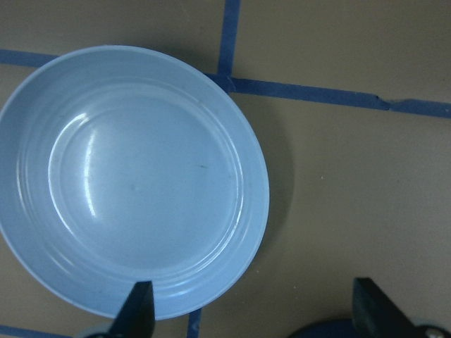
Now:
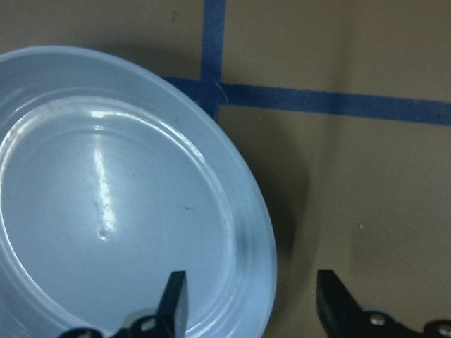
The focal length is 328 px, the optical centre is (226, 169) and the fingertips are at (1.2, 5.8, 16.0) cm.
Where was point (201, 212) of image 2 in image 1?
[213, 169]
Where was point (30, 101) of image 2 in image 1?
[89, 85]
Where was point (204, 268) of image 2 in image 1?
[211, 211]
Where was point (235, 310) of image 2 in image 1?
[234, 242]
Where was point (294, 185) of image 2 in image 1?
[278, 150]
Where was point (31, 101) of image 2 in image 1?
[89, 85]
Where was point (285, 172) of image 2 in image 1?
[272, 141]
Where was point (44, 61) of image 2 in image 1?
[109, 57]
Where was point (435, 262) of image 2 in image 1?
[368, 201]
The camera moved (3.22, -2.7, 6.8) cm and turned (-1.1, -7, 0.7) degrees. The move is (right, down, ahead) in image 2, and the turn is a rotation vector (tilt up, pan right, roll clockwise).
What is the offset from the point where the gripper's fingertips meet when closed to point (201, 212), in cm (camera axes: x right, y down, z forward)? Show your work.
In image 1: (213, 169)
Lens distortion: small
With the camera's turn undone = (213, 169) rotated by (1.1, 7, -0.7) degrees = (253, 163)
Shift in x = 253 - 201 = 52 px
Pixels from centre = 253 - 226 = 27 px
Depth = (focal length · move right - pixels from centre · move ahead) / shift = (328 · 3.22 - 27 · 6.8) / 52 = (1056.16 - 183.6) / 52 = 872.56 / 52 = 16.8 cm
Right of the camera = (x - centre x) · depth / focal length = (201 - 226) · 16.8 / 328 = -1.3 cm
Down from the camera = (y - centre y) · depth / focal length = (212 - 169) · 16.8 / 328 = 2.2 cm
Offset = (right, down, depth) - fingertips = (-1.3, 2.2, 16.8) - (1.2, 5.8, 16.0) = (-2.5, -3.6, 0.8) cm
Is that point where the fingertips would close? no
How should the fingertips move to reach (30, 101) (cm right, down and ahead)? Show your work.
In image 1: (89, 85)
Lens distortion: small
With the camera's turn undone = (89, 85) rotated by (1.1, 7, -0.7) degrees = (132, 83)
Shift in x = 132 - 30 = 102 px
Pixels from centre = 132 - 226 = -94 px
Depth = (focal length · move right - pixels from centre · move ahead) / shift = (328 · 3.22 - (-94) · 6.8) / 102 = (1056.16 - (-639.2)) / 102 = 1695.36 / 102 = 16.6 cm
Right of the camera = (x - centre x) · depth / focal length = (30 - 226) · 16.6 / 328 = -9.9 cm
Down from the camera = (y - centre y) · depth / focal length = (101 - 169) · 16.6 / 328 = -3.4 cm
Offset = (right, down, depth) - fingertips = (-9.9, -3.4, 16.6) - (1.2, 5.8, 16.0) = (-11.1, -9.2, 0.6) cm
Is that point where the fingertips would close? no
